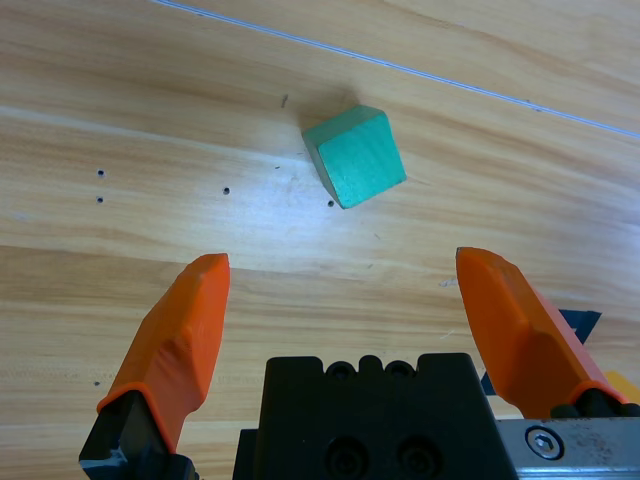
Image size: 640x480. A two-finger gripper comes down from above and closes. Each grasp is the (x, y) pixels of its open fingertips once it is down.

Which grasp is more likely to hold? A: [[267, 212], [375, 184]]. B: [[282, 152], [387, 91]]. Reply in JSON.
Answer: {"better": "B", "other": "finger_hits_object"}

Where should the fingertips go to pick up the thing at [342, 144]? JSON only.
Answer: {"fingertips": [[299, 174], [393, 129]]}

